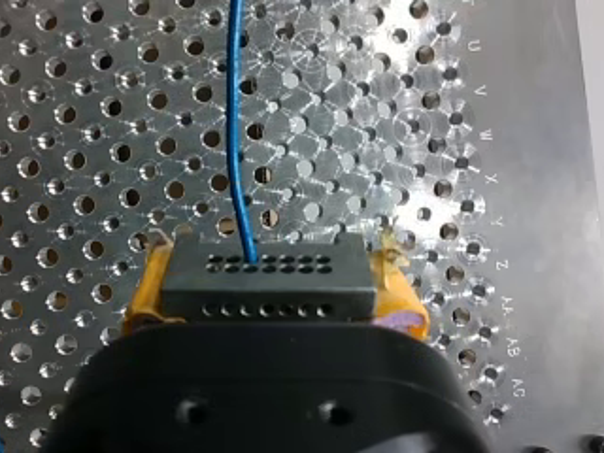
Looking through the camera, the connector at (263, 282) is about 107 millimetres away.
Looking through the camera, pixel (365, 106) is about 257 millimetres away.
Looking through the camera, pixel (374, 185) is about 261 millimetres away.
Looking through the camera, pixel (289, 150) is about 255 millimetres away.
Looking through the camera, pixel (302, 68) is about 253 millimetres away.
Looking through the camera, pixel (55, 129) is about 241 millimetres away.
